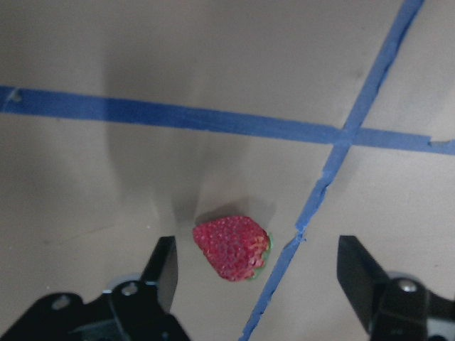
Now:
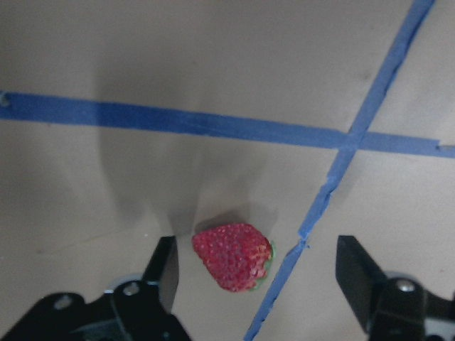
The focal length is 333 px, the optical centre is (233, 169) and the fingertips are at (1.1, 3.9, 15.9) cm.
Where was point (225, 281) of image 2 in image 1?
[224, 271]
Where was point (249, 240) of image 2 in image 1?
[248, 232]
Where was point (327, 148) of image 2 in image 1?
[322, 144]
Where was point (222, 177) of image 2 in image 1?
[222, 171]
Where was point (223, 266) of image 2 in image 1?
[223, 256]
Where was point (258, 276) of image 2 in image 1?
[256, 266]
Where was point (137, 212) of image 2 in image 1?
[140, 205]
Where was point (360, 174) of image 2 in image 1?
[354, 169]
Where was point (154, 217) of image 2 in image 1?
[157, 209]
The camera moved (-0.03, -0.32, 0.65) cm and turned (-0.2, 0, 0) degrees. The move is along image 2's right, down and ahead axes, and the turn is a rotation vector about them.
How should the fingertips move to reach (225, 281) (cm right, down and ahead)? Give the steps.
Same point in image 1: (224, 271)
Lens distortion: small
Corrected for the turn = (224, 271) rotated by (0.2, 0, 0) degrees = (224, 270)
Shift in y = 270 − 281 = -11 px
Pixels from centre = 270 − 169 = 101 px
Depth = (focal length × move down − pixels from centre × move ahead) / shift = (333 × (-0.32) − 101 × 0.65) / (-11) = (-106.56 − 65.65) / (-11) = -172.21 / (-11) = 15.7 cm
Right of the camera = (x − centre x) × depth / focal length = (225 − 233) × 15.7 / 333 = -0.4 cm
Down from the camera = (y − centre y) × depth / focal length = (281 − 169) × 15.7 / 333 = 5.3 cm
Offset = (right, down, depth) − fingertips = (-0.4, 5.3, 15.7) − (1.1, 3.9, 15.9) = (-1.5, 1.4, -0.2) cm
Between the fingers? maybe
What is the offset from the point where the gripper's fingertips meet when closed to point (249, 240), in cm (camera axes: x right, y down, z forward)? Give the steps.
Same point in image 1: (248, 232)
Lens distortion: small
Corrected for the turn = (248, 232) rotated by (0.2, 0, 0) degrees = (248, 231)
Shift in y = 231 − 240 = -9 px, too small to triangulate
Depth ≈ 15.1 cm
Right of the camera = (x − centre x) × depth / focal length = (249 − 233) × 15.1 / 333 = 0.7 cm
Down from the camera = (y − centre y) × depth / focal length = (240 − 169) × 15.1 / 333 = 3.2 cm
Offset = (right, down, depth) − fingertips = (0.7, 3.2, 15.1) − (1.1, 3.9, 15.9) = (-0.4, -0.7, -0.8) cm
Between the fingers? yes
